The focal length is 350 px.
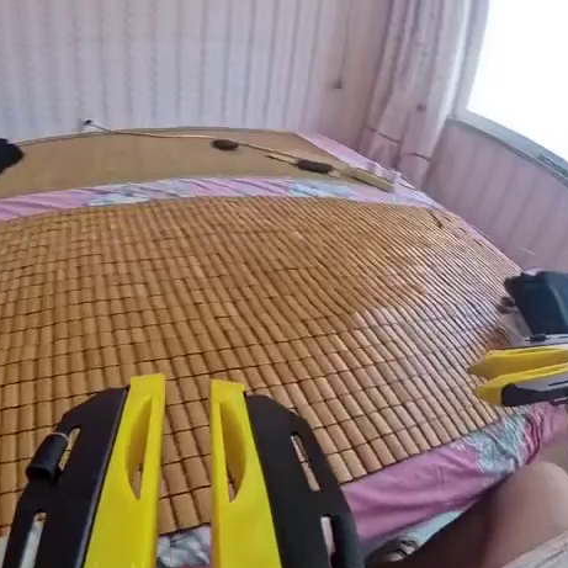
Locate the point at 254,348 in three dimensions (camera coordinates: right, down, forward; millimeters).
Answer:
(-42, 91, 497)

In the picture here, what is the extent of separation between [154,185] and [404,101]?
172.1 centimetres

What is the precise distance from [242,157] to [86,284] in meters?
0.998

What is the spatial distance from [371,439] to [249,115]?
6.457 ft

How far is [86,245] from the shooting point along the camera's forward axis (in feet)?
2.093

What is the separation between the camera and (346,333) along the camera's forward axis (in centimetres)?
57.8

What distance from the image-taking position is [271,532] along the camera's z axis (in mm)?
60

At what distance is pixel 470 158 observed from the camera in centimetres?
180.5

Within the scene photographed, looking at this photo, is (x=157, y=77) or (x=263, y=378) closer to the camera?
(x=263, y=378)

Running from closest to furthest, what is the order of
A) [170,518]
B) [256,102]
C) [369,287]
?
[170,518] < [369,287] < [256,102]

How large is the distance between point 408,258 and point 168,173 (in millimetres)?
770

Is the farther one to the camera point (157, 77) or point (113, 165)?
point (157, 77)

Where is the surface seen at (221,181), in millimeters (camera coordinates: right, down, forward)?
(-184, -326, 1083)

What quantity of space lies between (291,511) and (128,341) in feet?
1.441

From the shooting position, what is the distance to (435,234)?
44.38 inches

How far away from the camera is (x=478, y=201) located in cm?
180.4

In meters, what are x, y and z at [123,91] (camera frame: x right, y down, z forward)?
(-0.745, -1.051, 1.583)

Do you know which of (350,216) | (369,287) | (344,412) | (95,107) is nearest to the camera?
(344,412)

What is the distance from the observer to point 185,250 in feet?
2.254

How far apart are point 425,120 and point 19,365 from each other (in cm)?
224.4

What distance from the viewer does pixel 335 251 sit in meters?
0.825

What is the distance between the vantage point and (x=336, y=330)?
57.6cm

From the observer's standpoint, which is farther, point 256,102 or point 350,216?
point 256,102
